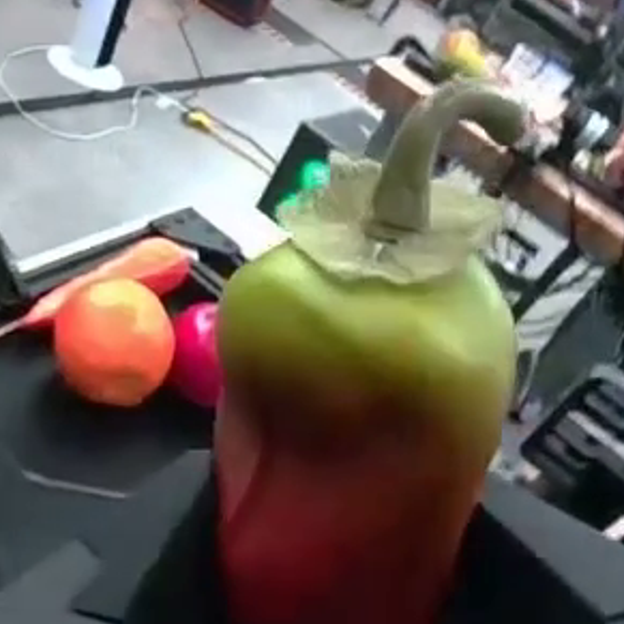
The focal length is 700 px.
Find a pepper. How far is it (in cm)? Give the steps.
Position in the image: (359, 447)
Endpoints: (220, 400), (503, 419)
Apparent size = √((503 − 220)² + (419 − 400)²) = 284 px
Real size ≈ 3.2 cm
Distance from the camera = focal length × real size / apparent size = 700 × 3.2 / 284 = 7.9 cm
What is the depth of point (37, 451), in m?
0.38
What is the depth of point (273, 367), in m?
0.07
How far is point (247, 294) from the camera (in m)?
0.08
